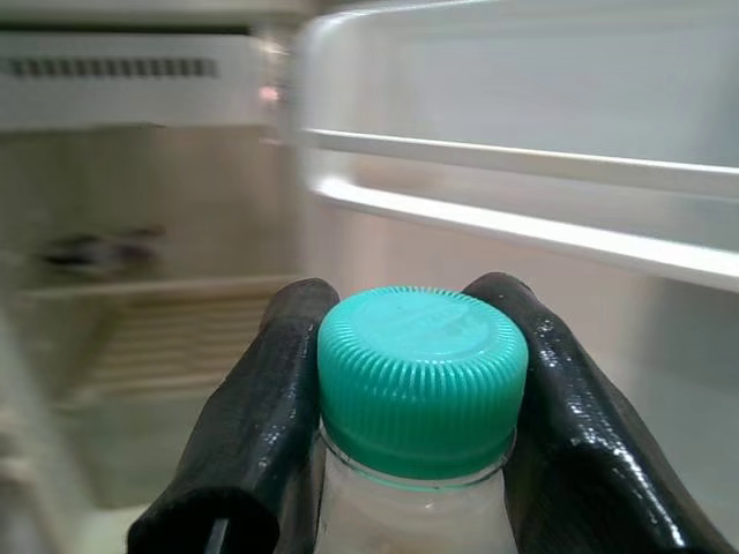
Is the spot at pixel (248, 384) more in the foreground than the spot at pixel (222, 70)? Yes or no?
yes

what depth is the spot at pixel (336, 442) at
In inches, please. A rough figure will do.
3 inches

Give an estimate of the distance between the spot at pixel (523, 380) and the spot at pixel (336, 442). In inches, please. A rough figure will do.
1 inch

